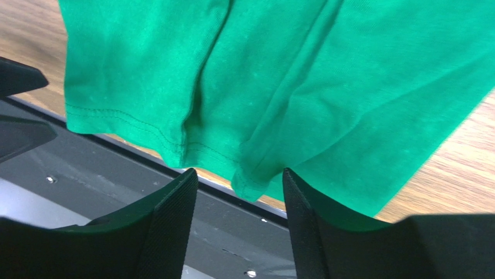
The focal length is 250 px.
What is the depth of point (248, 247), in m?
0.243
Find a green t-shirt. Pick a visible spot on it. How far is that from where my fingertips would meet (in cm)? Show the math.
Where the fingertips would meet: at (239, 175), depth ≈ 14.9 cm
Green t-shirt: at (323, 87), depth ≈ 13.5 cm
Ahead = object depth - fingertip depth = 13.5 - 14.9 = -1.4 cm
Right of the fingertips ≈ 4.6 cm
Down from the fingertips ≈ -4.9 cm
Total distance = √(ahead² + right² + down²) = √((-1.4)² + 4.6² + (-4.9)²) = 6.9 cm
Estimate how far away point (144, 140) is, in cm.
19.0
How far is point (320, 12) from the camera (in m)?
0.124
